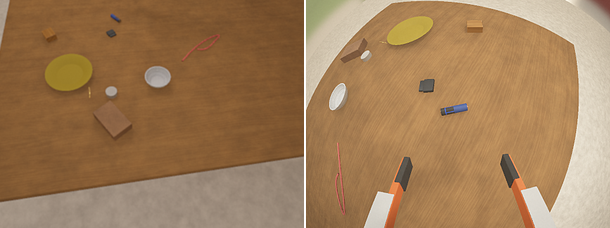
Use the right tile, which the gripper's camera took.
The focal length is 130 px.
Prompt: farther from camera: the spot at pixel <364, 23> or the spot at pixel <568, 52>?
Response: The spot at pixel <364, 23>.

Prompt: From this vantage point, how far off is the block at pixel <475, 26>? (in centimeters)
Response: ~30.4cm.

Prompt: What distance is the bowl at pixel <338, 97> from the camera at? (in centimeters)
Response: ~28.9cm.

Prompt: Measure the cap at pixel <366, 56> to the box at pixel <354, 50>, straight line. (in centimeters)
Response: ~7.8cm.

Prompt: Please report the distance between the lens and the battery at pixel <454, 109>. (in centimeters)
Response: ~23.9cm.

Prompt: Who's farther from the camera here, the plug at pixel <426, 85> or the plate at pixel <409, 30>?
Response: The plate.

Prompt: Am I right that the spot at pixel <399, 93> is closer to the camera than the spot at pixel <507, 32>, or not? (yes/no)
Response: Yes.

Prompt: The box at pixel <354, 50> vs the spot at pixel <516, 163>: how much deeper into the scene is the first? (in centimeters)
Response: ~10.7cm.

